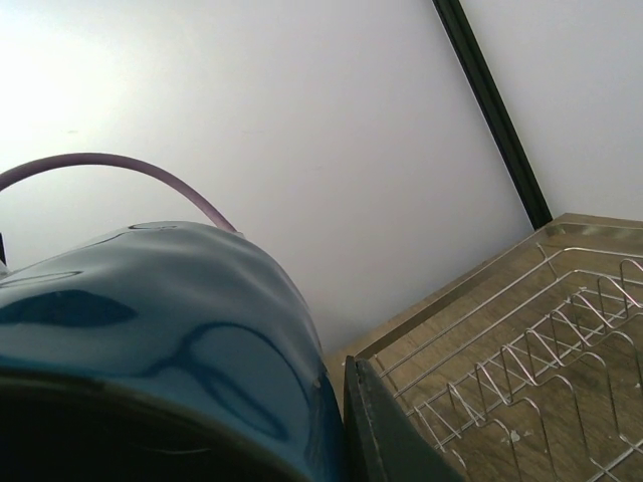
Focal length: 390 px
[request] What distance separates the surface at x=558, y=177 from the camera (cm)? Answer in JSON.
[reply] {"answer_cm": 69.3}
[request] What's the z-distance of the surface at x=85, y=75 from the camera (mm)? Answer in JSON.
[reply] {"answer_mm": 637}
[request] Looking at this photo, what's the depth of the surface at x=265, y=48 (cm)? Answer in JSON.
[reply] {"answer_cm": 67.4}
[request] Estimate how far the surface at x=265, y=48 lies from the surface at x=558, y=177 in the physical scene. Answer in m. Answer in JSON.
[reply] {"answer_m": 0.563}
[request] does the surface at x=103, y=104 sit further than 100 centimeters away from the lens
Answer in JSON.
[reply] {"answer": false}
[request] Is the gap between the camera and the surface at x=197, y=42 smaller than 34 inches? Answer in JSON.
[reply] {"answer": true}
